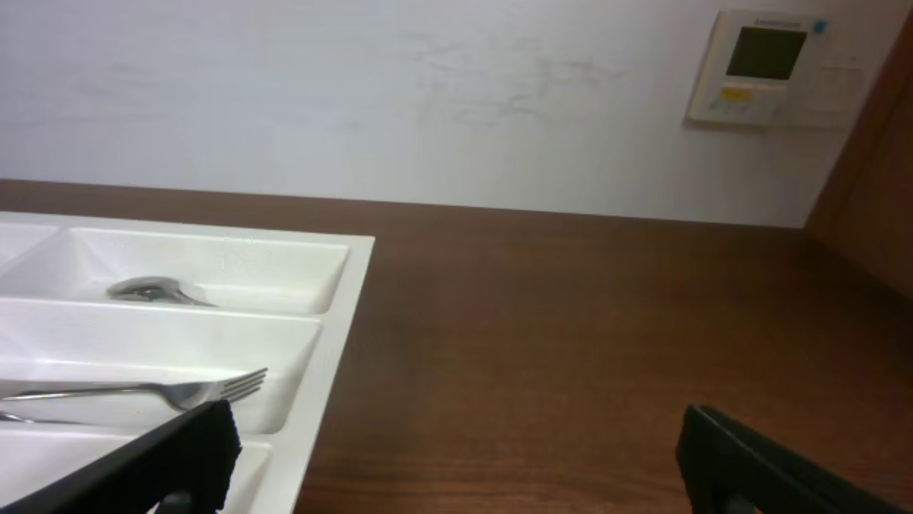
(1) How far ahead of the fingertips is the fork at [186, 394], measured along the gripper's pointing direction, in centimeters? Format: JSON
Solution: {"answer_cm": 16.7}
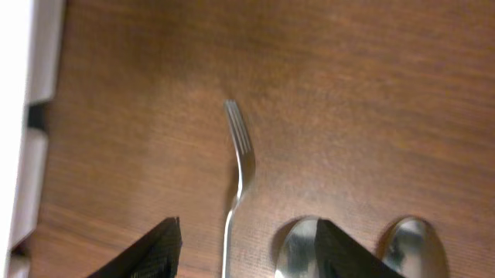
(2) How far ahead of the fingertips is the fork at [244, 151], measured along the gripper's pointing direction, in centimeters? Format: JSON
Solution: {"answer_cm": 7.8}
